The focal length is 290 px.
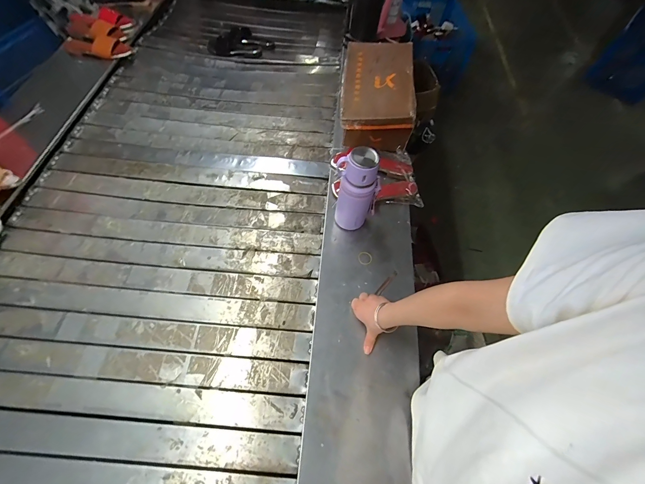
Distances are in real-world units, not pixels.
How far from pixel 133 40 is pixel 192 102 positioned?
0.497 m

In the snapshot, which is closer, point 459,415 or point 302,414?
point 459,415

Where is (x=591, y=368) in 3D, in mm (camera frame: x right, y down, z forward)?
(180, 84, 194)

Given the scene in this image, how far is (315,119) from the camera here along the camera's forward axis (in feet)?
3.368

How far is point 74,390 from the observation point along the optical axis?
0.596m

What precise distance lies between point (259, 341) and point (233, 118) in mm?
774

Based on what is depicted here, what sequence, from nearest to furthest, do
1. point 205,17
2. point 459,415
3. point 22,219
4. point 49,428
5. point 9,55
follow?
point 459,415
point 49,428
point 22,219
point 205,17
point 9,55

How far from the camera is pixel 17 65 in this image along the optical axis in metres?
1.782

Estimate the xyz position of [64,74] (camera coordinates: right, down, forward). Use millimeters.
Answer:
(-998, -647, 1117)

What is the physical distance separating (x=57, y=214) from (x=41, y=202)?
65mm

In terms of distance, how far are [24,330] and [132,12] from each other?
4.717 feet

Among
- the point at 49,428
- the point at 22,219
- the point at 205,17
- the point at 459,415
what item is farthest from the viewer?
the point at 205,17

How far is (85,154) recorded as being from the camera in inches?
35.35

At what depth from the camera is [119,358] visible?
62.9cm

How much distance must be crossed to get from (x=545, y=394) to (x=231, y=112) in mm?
1125

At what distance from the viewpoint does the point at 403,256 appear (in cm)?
75.4

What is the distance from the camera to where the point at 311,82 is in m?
1.148

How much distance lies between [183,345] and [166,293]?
13.9 centimetres

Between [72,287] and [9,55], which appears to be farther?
[9,55]

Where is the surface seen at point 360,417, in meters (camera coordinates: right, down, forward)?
(0.076, 0.351, 0.579)

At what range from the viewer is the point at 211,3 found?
55.46 inches

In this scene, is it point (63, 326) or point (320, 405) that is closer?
point (320, 405)

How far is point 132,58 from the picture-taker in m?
1.160
